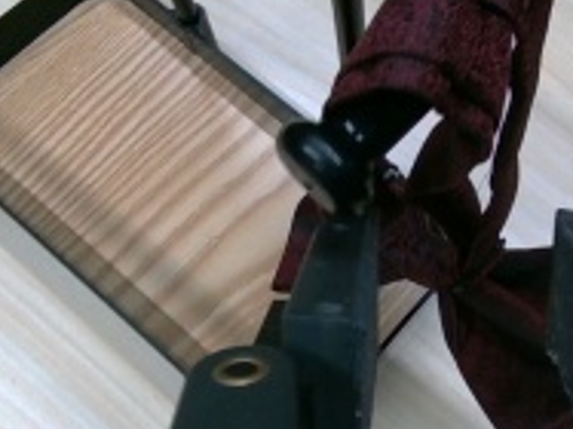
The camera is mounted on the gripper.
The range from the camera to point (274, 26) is 31.2 cm.
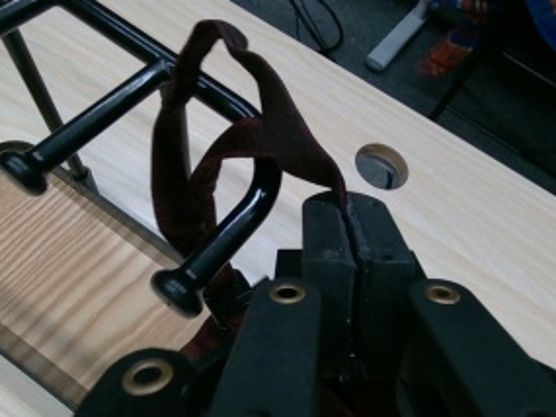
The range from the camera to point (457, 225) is 35.3 cm.
